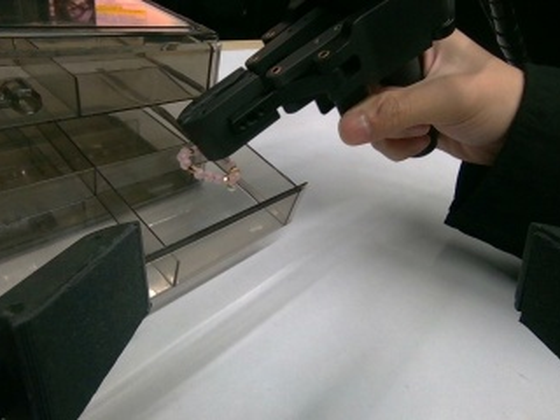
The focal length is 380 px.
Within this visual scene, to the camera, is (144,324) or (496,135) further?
(496,135)

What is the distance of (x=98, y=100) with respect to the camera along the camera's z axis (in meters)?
0.19

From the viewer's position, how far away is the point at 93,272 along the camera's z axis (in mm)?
68

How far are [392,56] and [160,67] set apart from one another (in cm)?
11.8

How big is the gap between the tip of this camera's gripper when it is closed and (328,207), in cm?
18.1

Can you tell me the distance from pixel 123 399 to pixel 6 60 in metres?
0.14

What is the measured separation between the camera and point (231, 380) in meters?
0.17

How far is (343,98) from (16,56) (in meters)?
0.14

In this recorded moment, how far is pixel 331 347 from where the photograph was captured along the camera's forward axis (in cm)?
19.4

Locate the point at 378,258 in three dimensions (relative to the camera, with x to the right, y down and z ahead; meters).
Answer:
(0.068, 0.033, 0.258)

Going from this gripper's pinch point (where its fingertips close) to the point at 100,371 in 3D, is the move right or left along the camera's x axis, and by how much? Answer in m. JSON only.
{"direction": "left", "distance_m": 0.048}

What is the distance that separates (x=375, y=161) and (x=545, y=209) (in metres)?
0.18

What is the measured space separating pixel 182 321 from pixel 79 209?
0.09m

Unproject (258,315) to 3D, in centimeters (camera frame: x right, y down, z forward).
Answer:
(-1.1, 5.6, 20.1)

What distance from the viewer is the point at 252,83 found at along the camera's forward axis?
0.554ft

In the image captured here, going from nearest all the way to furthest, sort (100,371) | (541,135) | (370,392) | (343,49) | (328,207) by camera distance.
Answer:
(100,371)
(343,49)
(370,392)
(541,135)
(328,207)

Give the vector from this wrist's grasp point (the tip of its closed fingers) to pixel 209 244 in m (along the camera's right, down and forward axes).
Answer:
(-0.048, 0.008, 0.065)

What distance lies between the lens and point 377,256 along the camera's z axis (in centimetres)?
25.9

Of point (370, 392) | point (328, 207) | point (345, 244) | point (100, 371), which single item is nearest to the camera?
point (100, 371)

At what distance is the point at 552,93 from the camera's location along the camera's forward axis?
0.20 metres

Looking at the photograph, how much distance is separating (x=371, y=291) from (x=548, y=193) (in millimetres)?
115

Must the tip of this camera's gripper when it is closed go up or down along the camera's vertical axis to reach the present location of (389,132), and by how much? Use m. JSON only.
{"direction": "up", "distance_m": 0.047}

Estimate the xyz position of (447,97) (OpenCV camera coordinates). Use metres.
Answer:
(0.084, -0.056, 0.185)

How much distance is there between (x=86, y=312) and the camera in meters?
0.07

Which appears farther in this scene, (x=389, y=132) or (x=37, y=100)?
(x=389, y=132)

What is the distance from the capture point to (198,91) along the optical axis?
227mm
